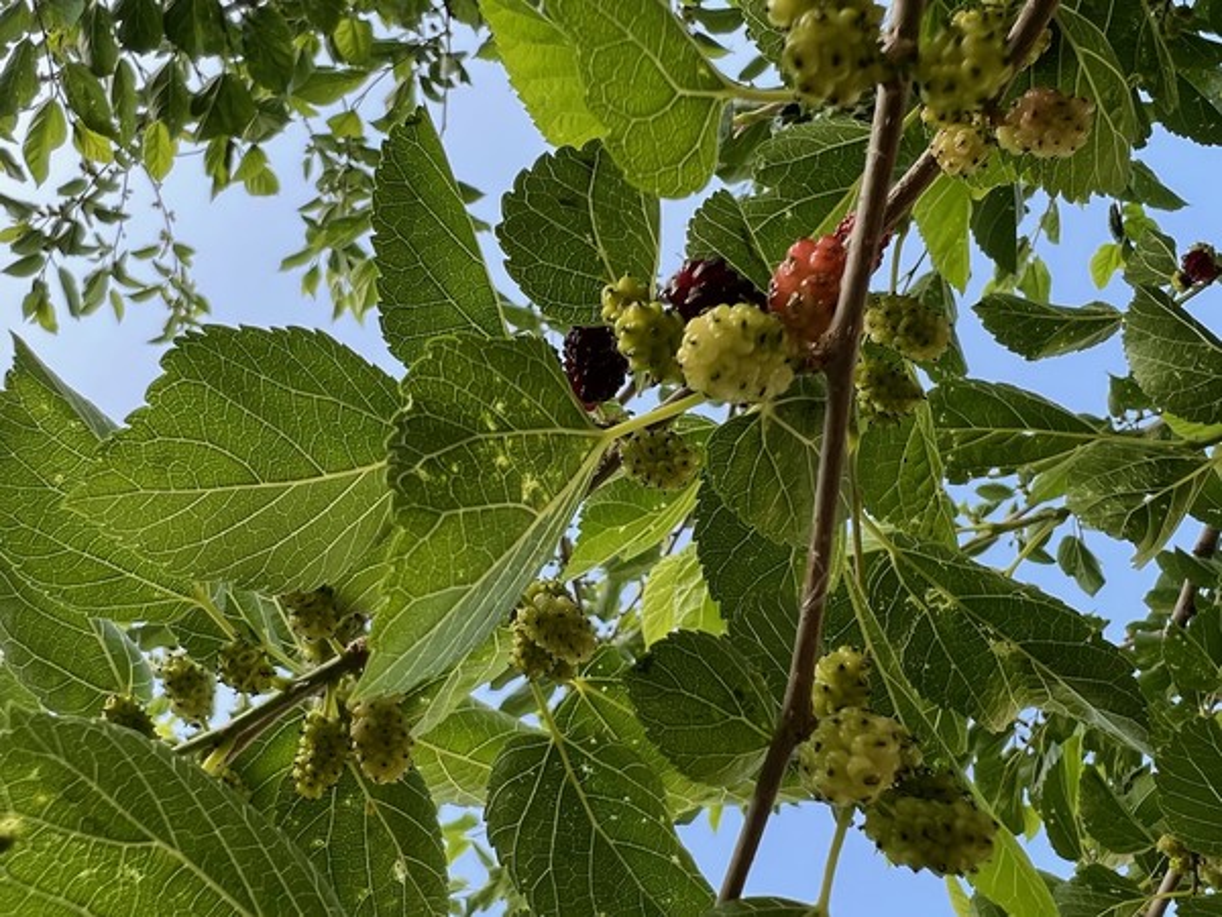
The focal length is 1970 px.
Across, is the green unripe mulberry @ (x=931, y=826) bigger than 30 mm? No
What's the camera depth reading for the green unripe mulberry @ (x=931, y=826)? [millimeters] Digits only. 289
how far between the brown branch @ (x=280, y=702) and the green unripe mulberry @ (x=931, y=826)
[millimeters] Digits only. 128
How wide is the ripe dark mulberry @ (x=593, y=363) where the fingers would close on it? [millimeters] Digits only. 11
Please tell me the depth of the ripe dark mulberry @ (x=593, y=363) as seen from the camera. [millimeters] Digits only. 348
